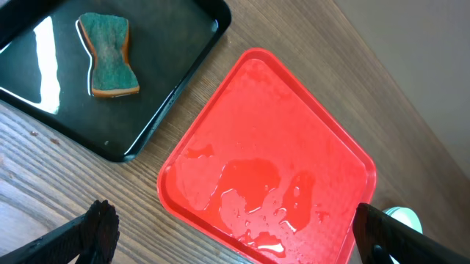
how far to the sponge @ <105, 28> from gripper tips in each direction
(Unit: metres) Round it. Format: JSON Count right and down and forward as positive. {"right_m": -0.15, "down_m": -0.06, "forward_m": 0.23}
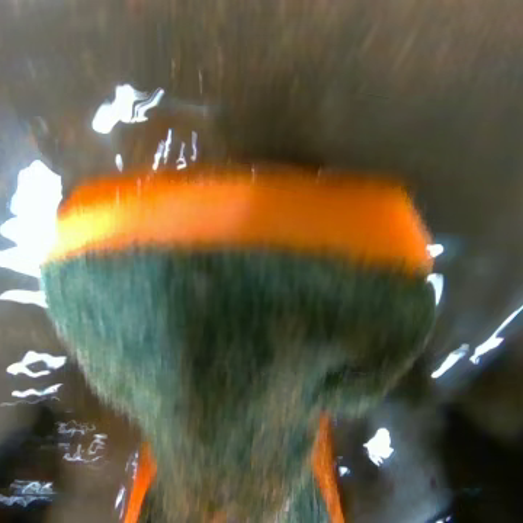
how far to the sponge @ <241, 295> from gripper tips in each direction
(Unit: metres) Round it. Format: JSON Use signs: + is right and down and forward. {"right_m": 0.00, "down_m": -0.04, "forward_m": -0.02}
